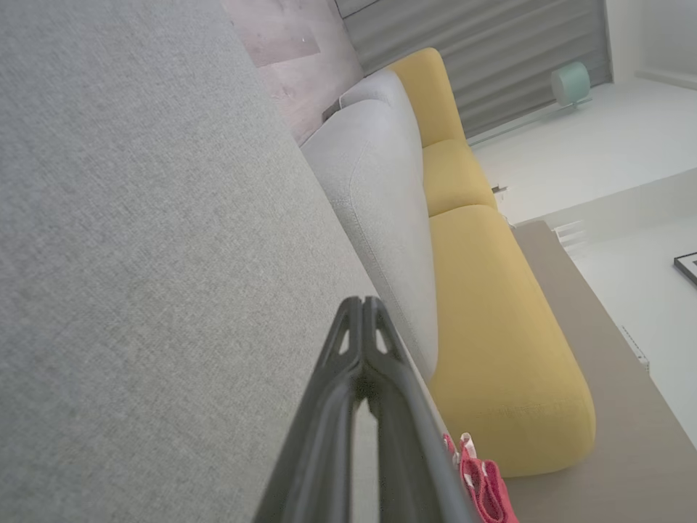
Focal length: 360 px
Point [528, 189] appears at a camera distance of two hundred twenty-two centimetres.
Of point [392, 190] and point [151, 420], the one farther from the camera is point [392, 190].
Relative to the camera, point [505, 144] is deeper than point [584, 301] by one hundred seventy-seven centimetres.
The estimated depth of point [288, 319] from the camera is twenty-five centimetres.
Point [151, 420] and point [528, 189] are two hundred forty-seven centimetres apart.
The Euclidean distance from point [576, 253] to point [505, 144] measures one hundred sixty centimetres.
Point [576, 253] lies at roughly one hundred eighty-four centimetres from the camera.
